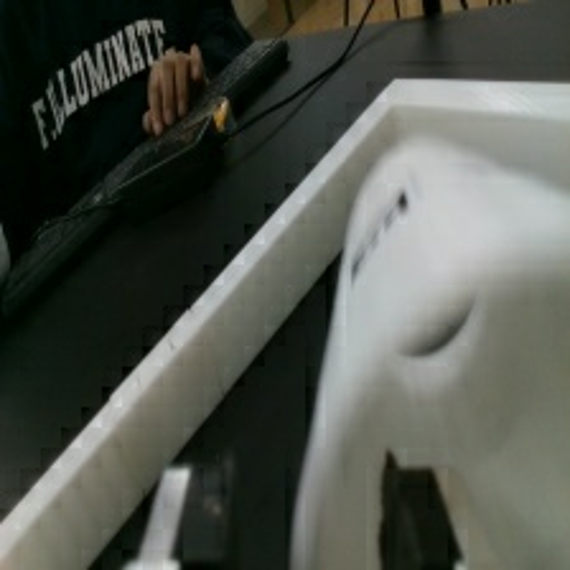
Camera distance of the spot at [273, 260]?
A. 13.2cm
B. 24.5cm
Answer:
B.
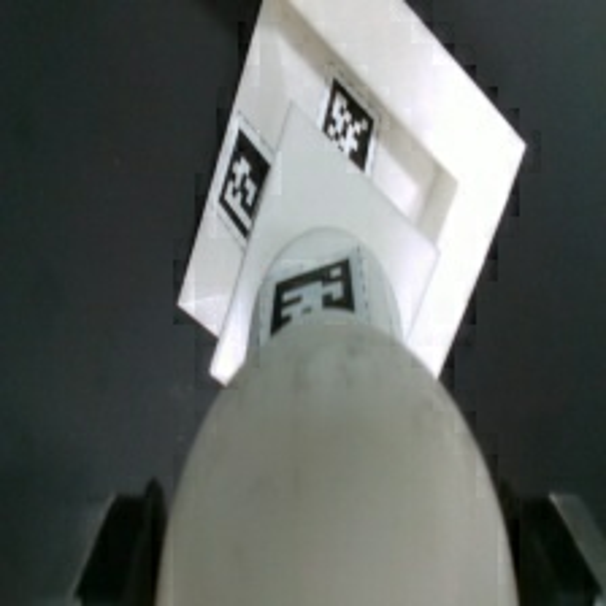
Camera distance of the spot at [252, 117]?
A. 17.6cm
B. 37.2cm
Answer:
A.
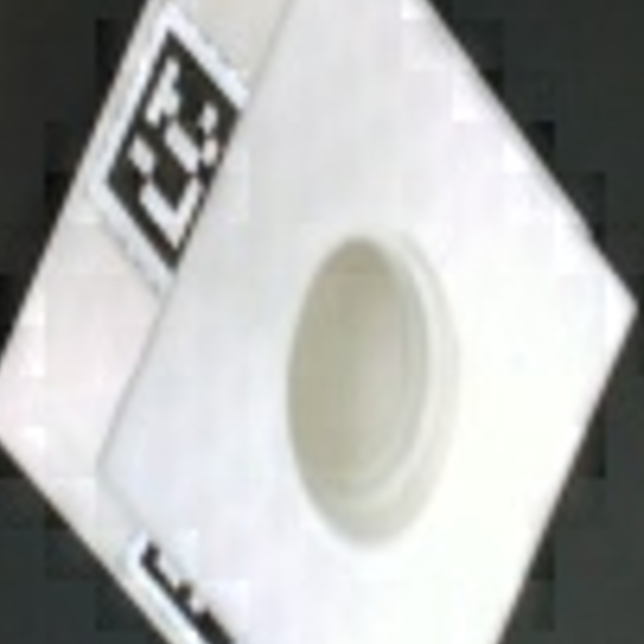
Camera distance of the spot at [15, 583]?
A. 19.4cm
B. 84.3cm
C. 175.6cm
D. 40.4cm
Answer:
A.
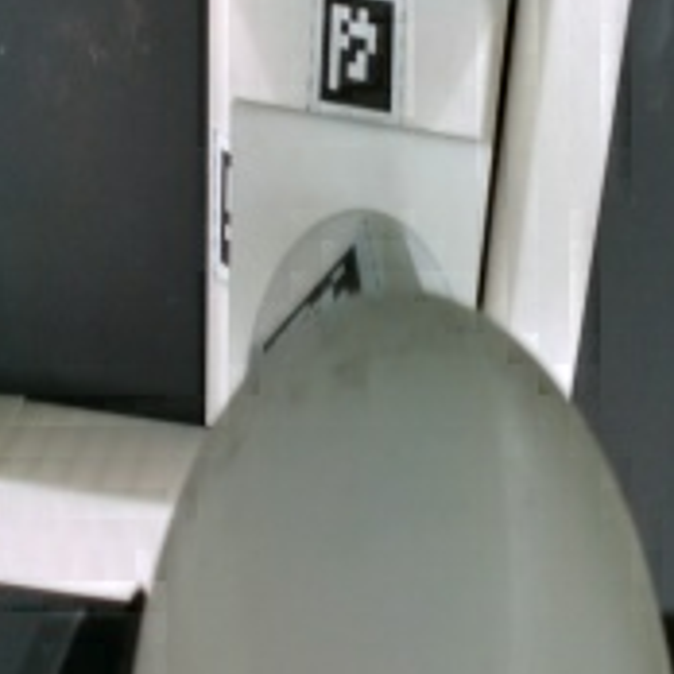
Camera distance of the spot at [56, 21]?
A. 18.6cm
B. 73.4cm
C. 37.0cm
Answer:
A.
